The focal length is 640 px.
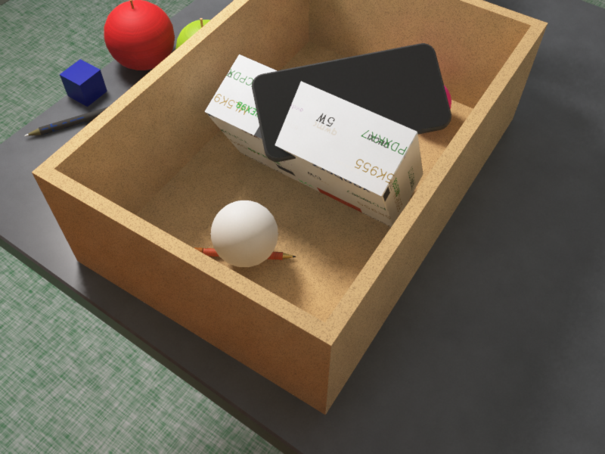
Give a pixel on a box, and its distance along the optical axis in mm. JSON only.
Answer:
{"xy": [326, 144], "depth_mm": 520}

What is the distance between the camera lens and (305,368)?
1.459ft

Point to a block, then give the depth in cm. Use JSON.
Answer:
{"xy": [83, 82], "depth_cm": 66.9}

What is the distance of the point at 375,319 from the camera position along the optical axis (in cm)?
49.4

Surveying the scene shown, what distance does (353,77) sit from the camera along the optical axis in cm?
54.1

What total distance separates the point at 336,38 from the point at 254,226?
0.304 metres

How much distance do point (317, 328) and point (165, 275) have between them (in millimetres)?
134

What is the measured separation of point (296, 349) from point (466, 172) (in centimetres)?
23.9

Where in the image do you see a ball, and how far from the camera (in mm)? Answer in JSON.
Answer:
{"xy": [244, 234], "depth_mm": 516}

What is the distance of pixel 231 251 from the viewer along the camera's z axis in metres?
0.522

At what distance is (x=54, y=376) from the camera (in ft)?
3.999

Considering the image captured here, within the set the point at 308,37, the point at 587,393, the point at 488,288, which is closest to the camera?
the point at 587,393

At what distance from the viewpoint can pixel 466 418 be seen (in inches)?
19.26

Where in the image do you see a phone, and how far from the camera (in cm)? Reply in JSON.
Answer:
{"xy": [362, 84], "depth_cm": 54.0}

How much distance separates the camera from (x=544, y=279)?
0.563 m

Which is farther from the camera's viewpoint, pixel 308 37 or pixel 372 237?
pixel 308 37

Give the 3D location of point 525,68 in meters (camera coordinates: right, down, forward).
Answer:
(0.206, -0.146, 0.593)

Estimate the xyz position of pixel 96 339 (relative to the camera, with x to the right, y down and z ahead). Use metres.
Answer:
(-0.406, 0.221, 1.264)

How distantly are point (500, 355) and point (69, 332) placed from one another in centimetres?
98.3

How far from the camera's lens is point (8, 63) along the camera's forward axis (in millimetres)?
1751

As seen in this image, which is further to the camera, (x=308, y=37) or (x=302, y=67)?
(x=308, y=37)
